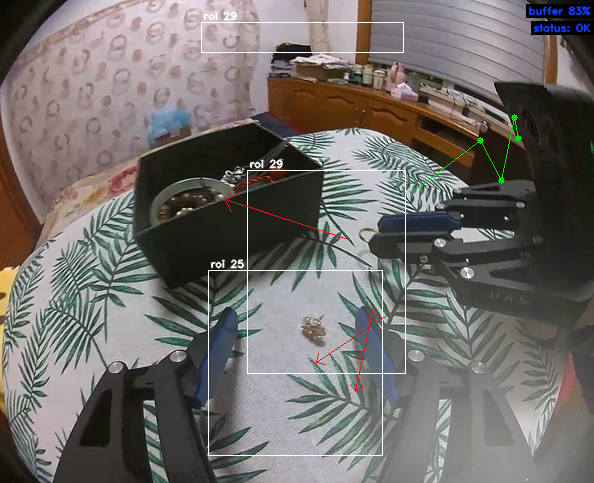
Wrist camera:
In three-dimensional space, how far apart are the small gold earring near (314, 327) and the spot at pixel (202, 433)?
9.1 centimetres.
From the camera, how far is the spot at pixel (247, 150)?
22.4 centimetres.
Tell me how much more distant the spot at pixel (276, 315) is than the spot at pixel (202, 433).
5.1 centimetres.
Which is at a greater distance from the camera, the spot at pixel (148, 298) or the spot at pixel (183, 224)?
The spot at pixel (148, 298).
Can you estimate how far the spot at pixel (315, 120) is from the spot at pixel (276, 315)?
177.6 centimetres.
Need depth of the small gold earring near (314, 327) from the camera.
12.8 centimetres.
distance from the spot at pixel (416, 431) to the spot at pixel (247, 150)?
25.6 centimetres.
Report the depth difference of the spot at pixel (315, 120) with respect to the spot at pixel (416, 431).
151.3 centimetres.
